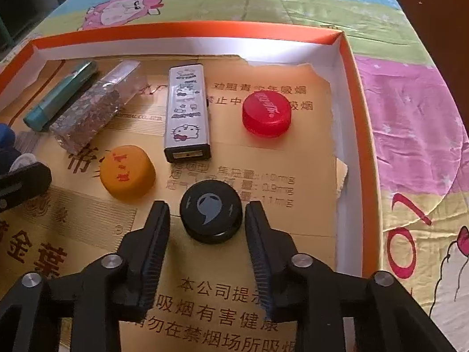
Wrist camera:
In the robot's view, is the red cap @ (264, 109) narrower than 0.7 inches?
=> nope
Going by the photo, to move the red cap @ (264, 109) to where the teal lighter is, would you go right or left?
=> left
